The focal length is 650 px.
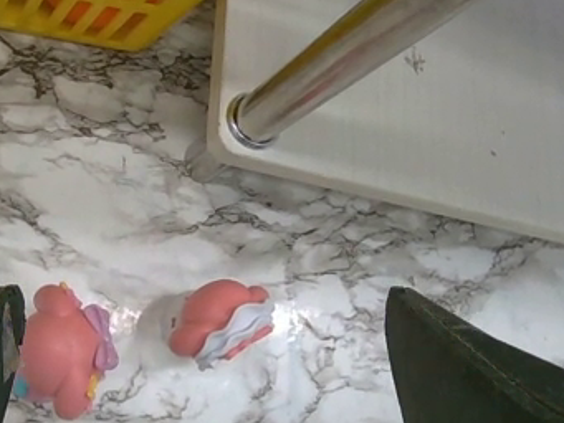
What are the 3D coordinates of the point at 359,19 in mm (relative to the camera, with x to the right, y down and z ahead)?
(29, -72, 247)

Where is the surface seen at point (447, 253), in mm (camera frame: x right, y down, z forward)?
(118, 31, 476)

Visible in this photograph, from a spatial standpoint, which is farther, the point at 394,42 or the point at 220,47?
the point at 220,47

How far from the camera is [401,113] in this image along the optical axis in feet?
1.292

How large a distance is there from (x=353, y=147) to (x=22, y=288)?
19.3 cm

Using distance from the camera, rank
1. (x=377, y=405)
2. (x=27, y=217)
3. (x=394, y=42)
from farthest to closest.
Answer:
(x=377, y=405) → (x=27, y=217) → (x=394, y=42)

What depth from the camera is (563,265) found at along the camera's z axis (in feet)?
1.770

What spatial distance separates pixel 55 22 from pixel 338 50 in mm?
160

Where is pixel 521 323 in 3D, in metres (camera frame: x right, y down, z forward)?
(0.179, 0.084, 0.499)

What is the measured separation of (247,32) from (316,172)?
8.4cm

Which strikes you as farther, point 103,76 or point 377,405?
point 377,405

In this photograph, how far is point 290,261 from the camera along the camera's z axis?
40.6 centimetres

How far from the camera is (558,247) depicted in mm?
542

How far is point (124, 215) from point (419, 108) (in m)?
0.188

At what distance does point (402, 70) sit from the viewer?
0.403 meters

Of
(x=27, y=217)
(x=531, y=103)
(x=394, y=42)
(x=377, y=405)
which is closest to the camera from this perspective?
(x=394, y=42)

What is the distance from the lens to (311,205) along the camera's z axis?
1.393ft

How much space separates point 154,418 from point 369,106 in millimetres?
212

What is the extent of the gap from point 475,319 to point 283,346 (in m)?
0.162

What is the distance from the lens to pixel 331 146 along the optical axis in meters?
0.360

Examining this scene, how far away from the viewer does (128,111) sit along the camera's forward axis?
1.224 feet

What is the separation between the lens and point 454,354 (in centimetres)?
10.7
